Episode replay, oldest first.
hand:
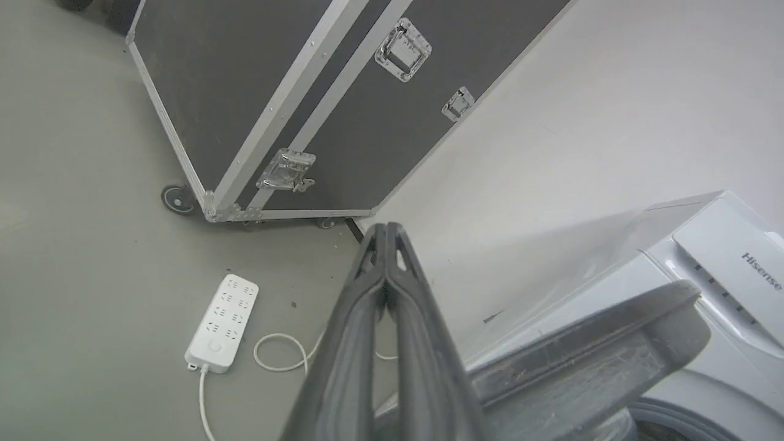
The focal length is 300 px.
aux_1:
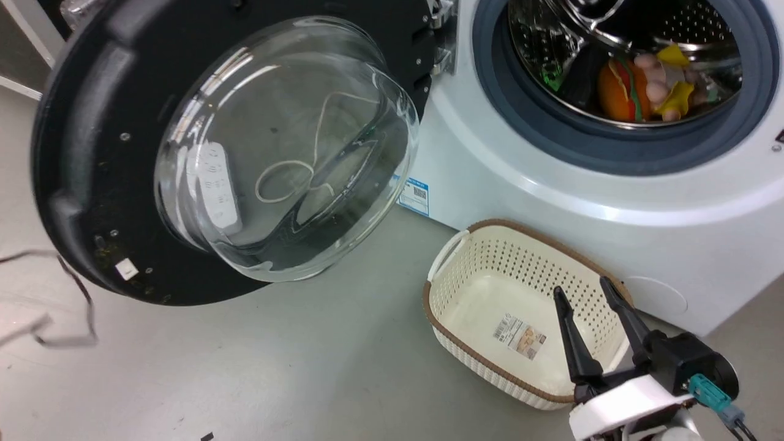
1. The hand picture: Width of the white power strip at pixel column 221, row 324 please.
0.099 m
